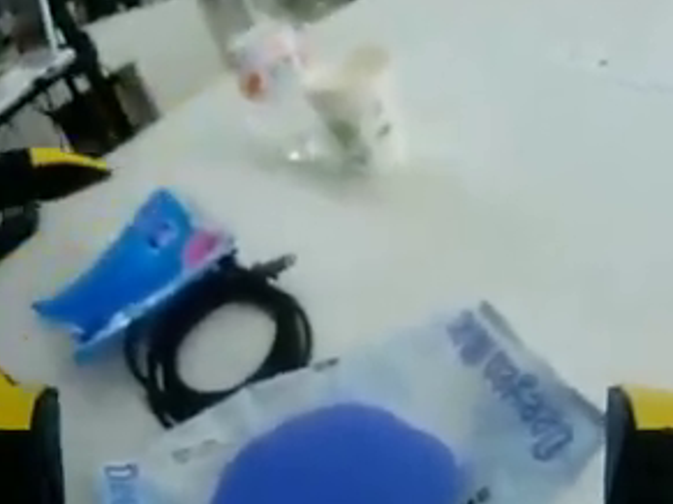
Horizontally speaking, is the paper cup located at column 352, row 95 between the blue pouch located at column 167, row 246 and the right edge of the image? Yes.
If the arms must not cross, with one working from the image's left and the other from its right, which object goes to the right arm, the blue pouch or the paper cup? The paper cup.
